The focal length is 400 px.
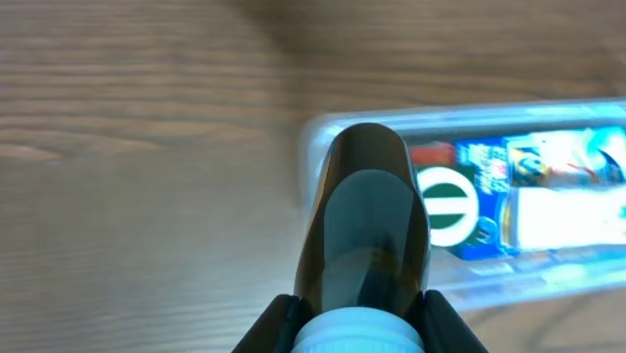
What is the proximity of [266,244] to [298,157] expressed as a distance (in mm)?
78

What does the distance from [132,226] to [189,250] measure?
49mm

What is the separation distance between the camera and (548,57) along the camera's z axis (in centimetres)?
37.2

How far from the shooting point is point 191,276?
33.8 centimetres

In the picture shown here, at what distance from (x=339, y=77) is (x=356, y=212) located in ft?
0.872

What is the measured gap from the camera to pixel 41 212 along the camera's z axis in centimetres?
32.9

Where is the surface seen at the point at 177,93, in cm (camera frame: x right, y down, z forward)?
(-11.1, -6.8, 34.0)

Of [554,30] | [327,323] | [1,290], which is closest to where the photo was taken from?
[327,323]

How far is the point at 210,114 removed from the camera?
34.2cm

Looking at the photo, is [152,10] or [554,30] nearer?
[152,10]

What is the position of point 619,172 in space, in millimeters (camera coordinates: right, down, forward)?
(280, -3, 343)

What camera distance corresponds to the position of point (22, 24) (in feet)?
1.082

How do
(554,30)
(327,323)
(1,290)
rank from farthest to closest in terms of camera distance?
(554,30)
(1,290)
(327,323)

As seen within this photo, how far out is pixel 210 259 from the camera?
34.0 cm

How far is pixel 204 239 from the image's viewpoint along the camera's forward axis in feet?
1.115

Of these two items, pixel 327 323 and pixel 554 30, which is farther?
pixel 554 30

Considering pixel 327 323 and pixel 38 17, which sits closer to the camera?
pixel 327 323

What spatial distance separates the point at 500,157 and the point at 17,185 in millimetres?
387

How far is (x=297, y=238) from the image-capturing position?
1.138ft

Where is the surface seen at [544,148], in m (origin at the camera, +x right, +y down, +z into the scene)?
(0.202, -0.025, 0.334)

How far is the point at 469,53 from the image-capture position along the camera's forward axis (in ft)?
1.196

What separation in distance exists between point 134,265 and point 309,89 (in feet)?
0.668

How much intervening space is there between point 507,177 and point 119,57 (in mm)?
336
